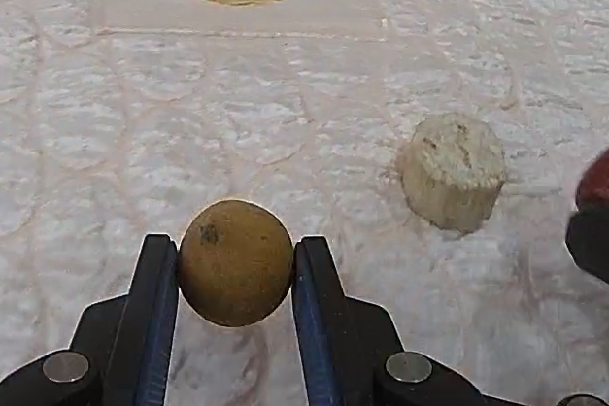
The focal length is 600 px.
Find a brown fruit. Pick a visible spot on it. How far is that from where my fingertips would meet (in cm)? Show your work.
Where the fingertips would meet: at (229, 271), depth ≈ 13.1 cm
Brown fruit: at (236, 250), depth ≈ 11.2 cm
Ahead = object depth - fingertip depth = 11.2 - 13.1 = -1.9 cm
Right of the fingertips ≈ 0.1 cm
Down from the fingertips ≈ -0.9 cm
Straight-line distance = √(ahead² + right² + down²) = √((-1.9)² + 0.1² + (-0.9)²) = 2.1 cm
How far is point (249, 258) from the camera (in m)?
0.112
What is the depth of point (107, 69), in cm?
19.0
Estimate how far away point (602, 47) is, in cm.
22.6
